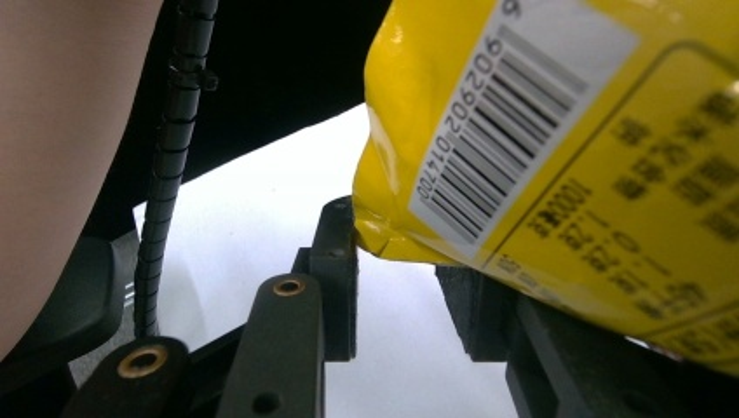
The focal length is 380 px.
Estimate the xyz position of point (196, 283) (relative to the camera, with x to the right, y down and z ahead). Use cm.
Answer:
(-12.5, 5.4, 27.4)

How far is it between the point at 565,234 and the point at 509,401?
17.2 cm

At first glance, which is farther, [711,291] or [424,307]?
[424,307]

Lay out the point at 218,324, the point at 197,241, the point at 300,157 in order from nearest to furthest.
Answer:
1. the point at 218,324
2. the point at 197,241
3. the point at 300,157

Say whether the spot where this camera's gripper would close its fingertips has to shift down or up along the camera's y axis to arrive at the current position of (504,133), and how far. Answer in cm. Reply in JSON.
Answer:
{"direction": "up", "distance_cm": 1.7}

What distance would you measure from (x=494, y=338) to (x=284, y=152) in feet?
1.028

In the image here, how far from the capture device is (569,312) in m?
0.063

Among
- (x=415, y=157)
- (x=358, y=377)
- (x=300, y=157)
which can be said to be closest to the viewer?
(x=415, y=157)

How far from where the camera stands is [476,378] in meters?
0.200

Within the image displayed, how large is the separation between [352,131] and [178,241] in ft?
0.602

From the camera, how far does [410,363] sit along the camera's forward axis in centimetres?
21.2

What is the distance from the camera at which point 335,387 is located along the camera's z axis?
0.210m

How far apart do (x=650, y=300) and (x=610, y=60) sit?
32 millimetres

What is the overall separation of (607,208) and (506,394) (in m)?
0.178

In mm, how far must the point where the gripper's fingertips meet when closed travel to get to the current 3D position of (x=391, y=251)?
29

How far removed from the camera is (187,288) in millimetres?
272

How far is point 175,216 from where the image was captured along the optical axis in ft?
1.063

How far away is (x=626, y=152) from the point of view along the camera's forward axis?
43 millimetres

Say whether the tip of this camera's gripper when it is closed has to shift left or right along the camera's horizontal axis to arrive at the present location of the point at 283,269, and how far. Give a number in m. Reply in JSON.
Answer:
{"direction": "left", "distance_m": 0.070}

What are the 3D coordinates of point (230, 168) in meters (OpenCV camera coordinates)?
(-0.131, -0.038, 0.359)

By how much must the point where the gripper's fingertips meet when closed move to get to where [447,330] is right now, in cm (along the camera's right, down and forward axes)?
(3.7, 6.5, 10.9)

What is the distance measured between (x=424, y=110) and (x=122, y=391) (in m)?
0.060

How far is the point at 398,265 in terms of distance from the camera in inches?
10.16

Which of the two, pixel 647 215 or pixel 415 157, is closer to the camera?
pixel 647 215

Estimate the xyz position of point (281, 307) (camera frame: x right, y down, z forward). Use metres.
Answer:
(-0.015, 0.017, 0.065)

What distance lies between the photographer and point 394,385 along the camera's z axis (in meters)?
0.205

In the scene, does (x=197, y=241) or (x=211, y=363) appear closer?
(x=211, y=363)
